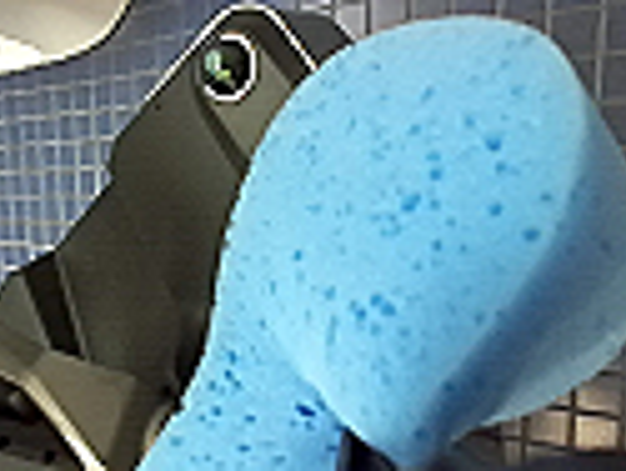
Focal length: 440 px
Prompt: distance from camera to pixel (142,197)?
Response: 16.0 inches

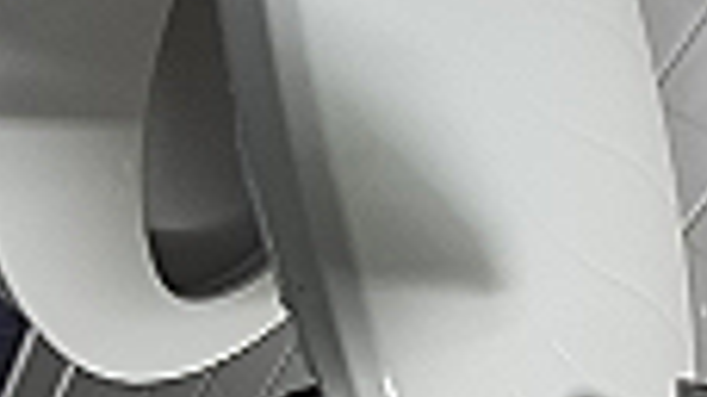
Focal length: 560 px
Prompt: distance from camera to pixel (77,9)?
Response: 8.8 inches

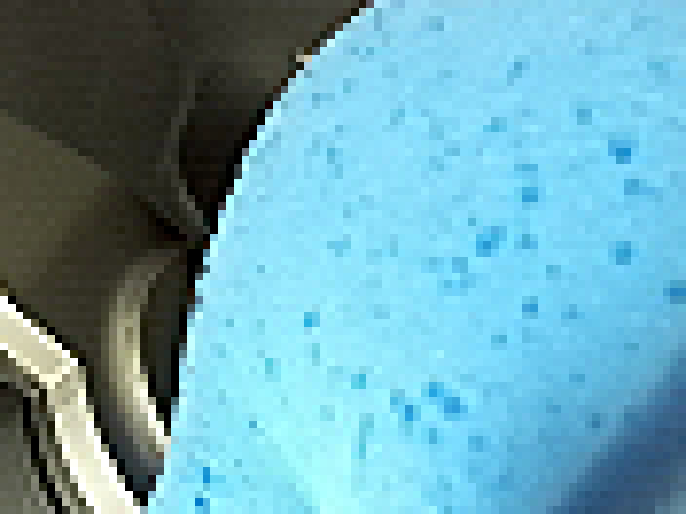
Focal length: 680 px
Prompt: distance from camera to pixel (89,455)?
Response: 6.8 inches

